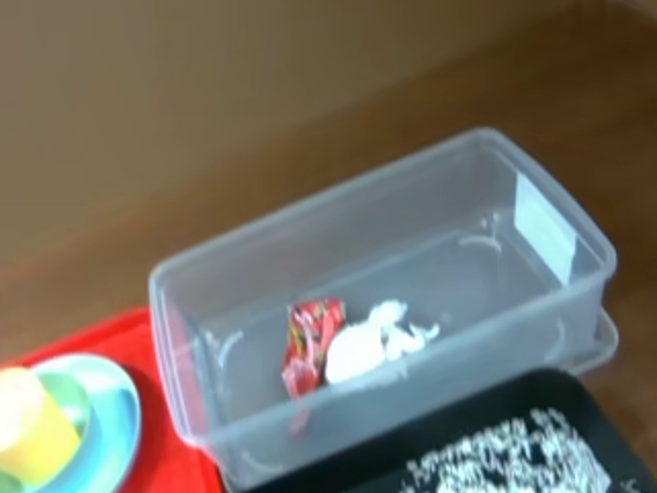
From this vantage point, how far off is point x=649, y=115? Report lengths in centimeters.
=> ~67.8 centimeters.
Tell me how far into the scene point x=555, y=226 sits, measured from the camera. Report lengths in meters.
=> ~0.508 meters.
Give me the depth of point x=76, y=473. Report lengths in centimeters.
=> ~50.3 centimeters.
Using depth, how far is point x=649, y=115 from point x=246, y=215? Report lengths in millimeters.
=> ~417 millimeters.
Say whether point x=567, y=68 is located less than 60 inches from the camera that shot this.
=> Yes.
